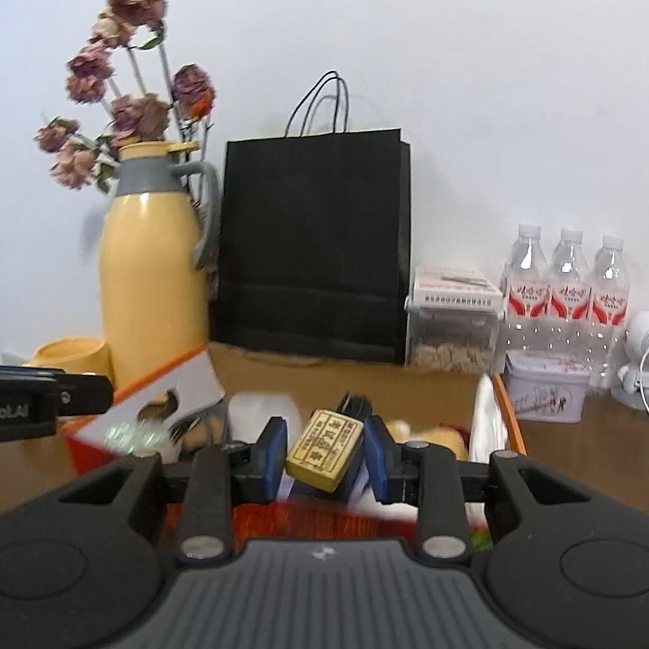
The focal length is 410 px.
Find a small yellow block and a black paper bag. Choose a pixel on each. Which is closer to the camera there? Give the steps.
Small yellow block: pixel (319, 458), depth ≈ 13.3 cm
Black paper bag: pixel (317, 210), depth ≈ 50.2 cm
Depths: 13.3 < 50.2
Closer to the camera: small yellow block
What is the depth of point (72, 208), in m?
0.790
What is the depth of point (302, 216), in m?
0.512
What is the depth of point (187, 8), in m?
0.580
